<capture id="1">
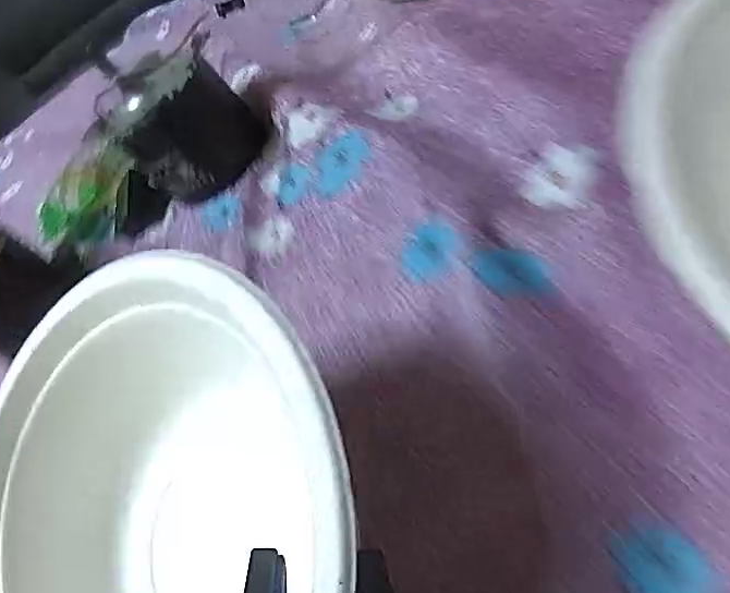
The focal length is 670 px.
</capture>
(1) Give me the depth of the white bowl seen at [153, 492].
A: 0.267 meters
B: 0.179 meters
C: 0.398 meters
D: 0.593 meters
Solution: B
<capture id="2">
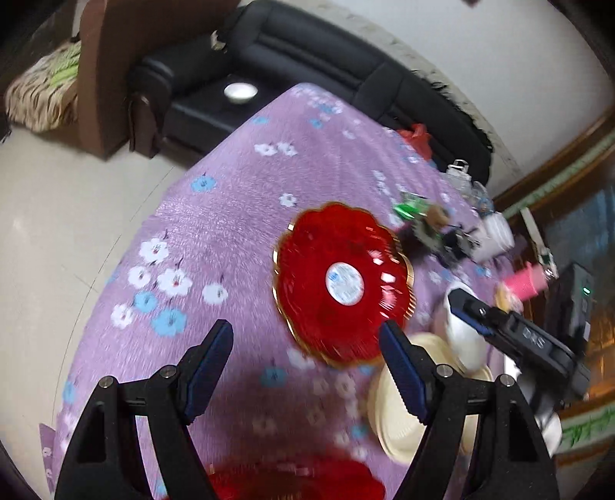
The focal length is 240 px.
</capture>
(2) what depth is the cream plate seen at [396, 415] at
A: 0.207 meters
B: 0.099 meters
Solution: A
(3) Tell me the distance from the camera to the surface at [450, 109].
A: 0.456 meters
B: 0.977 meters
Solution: B
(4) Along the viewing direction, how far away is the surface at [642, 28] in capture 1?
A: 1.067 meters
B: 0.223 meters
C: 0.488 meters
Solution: B
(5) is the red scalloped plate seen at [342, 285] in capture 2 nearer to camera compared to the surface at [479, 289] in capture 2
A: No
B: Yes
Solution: B
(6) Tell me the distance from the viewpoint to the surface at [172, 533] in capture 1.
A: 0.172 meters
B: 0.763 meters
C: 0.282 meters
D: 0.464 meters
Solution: A
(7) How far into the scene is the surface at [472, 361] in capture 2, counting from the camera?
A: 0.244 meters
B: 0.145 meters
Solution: A
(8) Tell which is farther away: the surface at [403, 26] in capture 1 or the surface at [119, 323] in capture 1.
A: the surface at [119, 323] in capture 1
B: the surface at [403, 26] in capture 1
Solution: B
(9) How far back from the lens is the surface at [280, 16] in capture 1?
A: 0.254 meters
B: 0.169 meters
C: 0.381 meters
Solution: C
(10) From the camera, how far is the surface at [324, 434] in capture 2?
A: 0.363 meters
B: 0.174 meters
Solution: B
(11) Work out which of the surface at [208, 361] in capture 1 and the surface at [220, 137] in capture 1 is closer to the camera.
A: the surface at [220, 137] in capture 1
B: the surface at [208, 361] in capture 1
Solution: B
